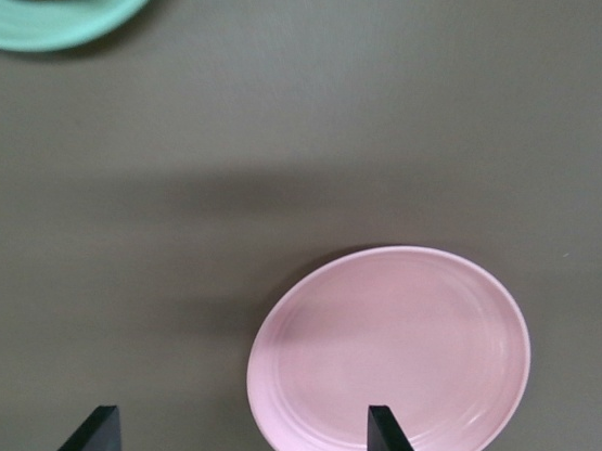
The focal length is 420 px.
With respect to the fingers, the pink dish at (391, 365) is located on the right.
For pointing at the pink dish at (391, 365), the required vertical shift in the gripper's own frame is down.
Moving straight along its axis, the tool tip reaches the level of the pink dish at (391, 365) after 151 millimetres.
